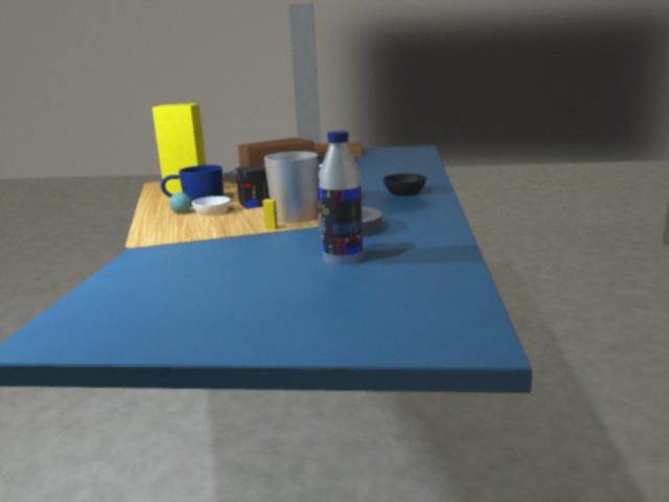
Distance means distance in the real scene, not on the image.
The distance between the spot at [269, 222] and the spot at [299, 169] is 0.107 meters.
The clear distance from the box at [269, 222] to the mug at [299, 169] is 0.028 meters.
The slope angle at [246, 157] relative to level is 90 deg.
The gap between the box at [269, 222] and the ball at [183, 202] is 0.211 meters.
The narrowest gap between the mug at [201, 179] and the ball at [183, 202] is 0.025 meters.
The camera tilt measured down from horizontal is 19 deg.
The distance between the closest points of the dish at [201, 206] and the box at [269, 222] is 0.144 meters.
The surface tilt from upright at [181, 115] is 0 deg.
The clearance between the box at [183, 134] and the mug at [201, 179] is 0.028 meters.
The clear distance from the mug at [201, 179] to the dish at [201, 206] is 0.014 meters.
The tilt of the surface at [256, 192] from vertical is 0 deg.
